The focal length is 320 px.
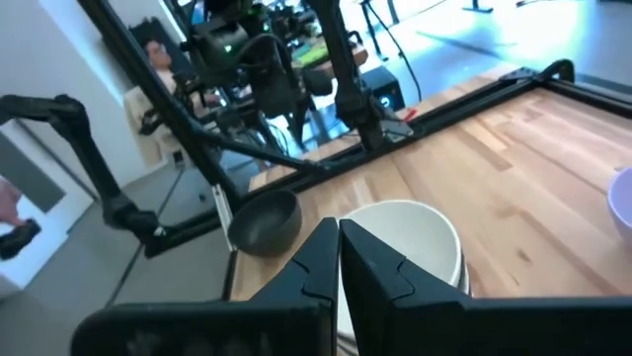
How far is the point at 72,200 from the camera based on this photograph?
13.156 feet

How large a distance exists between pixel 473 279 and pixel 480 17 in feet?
15.28

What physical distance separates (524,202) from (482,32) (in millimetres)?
3896

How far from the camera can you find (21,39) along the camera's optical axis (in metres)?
3.34

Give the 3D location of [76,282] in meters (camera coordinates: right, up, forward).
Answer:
(-2.230, -0.983, 2.965)

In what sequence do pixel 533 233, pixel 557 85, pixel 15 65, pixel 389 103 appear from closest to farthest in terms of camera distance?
pixel 533 233, pixel 557 85, pixel 389 103, pixel 15 65

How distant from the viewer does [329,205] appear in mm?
672

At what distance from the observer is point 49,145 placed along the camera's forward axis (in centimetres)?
383.2

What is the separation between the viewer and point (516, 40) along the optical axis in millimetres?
3070

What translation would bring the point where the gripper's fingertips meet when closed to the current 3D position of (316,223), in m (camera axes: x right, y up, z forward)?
(-0.009, -0.075, 0.533)

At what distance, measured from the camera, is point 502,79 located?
29.12 inches

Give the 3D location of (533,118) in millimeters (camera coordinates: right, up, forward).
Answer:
(421, 113, 614)

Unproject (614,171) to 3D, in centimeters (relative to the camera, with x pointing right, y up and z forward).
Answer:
(41.9, 0.7, 44.5)

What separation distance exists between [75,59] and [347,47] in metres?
4.08

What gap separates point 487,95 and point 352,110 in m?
0.33

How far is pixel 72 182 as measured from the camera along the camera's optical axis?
4064mm

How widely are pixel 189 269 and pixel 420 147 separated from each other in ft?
6.89

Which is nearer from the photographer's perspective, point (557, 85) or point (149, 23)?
point (557, 85)

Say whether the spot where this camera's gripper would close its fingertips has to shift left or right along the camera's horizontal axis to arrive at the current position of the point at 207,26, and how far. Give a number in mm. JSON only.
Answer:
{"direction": "left", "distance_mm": 143}

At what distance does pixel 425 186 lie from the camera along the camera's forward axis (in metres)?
0.59

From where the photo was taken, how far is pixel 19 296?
3262 mm

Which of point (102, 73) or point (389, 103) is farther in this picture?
point (102, 73)

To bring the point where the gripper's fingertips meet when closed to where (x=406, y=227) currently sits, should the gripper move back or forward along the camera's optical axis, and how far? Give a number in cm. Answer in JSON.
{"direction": "forward", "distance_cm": 23.3}

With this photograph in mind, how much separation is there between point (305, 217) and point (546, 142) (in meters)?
0.46

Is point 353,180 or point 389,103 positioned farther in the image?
point 389,103

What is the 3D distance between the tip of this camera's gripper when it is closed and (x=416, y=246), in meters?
0.26

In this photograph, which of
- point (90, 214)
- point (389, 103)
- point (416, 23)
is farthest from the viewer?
point (416, 23)
